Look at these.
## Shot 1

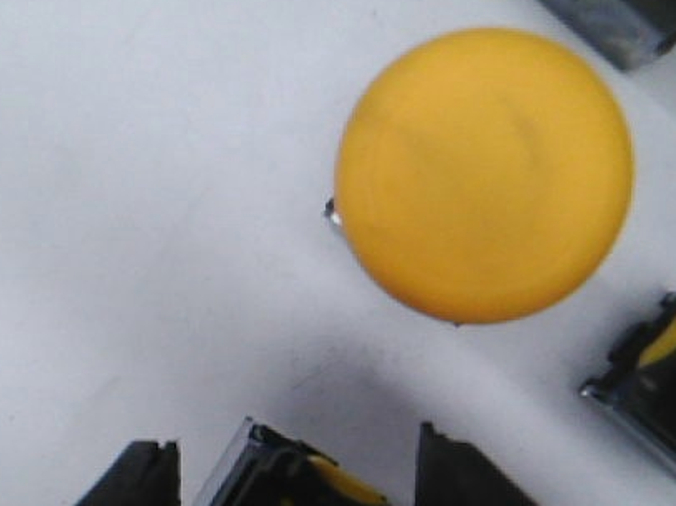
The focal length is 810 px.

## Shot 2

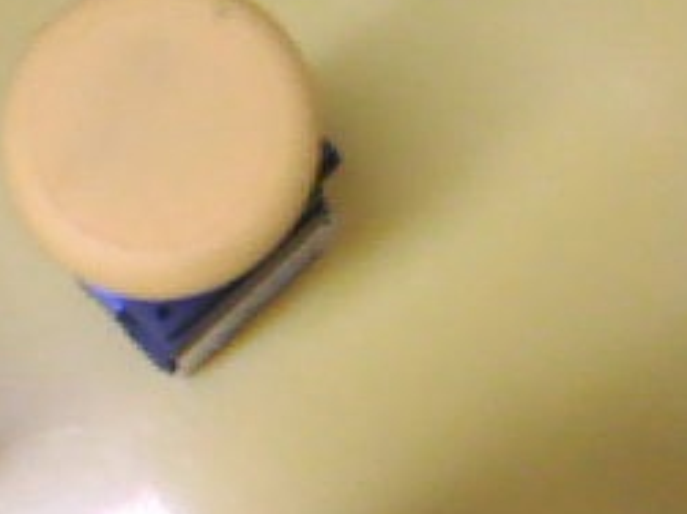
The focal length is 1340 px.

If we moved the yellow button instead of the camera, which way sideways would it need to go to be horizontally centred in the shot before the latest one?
Left.
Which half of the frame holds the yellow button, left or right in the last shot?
Left.
